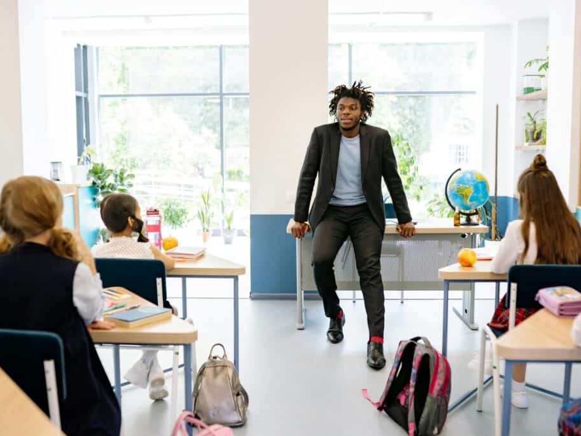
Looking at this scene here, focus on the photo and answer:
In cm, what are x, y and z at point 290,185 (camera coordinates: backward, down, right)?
(-523, -27, 0)

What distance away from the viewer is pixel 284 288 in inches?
211

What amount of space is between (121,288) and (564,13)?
412 cm

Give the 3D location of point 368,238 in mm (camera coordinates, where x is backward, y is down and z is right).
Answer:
(-3914, 128, 496)

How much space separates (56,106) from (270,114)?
358cm

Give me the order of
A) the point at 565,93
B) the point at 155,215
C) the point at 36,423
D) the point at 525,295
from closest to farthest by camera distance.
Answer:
the point at 36,423 → the point at 525,295 → the point at 155,215 → the point at 565,93

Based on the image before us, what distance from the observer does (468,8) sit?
6.83 metres

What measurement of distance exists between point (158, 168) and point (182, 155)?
410 millimetres

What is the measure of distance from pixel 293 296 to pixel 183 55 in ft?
15.4

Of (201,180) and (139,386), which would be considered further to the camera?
(201,180)

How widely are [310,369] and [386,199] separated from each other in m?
1.53

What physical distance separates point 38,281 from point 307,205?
2482 mm

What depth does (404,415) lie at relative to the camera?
284 cm

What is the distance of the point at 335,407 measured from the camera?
310 centimetres

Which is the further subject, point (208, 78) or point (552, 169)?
point (208, 78)

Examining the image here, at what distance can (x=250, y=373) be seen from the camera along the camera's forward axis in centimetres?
361

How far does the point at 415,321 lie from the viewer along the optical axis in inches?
186

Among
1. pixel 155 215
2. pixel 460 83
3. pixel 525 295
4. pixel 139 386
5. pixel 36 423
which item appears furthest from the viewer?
pixel 460 83

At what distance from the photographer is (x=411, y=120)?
845 cm

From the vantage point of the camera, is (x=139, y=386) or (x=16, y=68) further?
(x=16, y=68)

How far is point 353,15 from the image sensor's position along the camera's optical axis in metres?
6.93

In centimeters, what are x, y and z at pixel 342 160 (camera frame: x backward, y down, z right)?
(-403, -37, 34)

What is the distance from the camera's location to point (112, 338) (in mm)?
2077
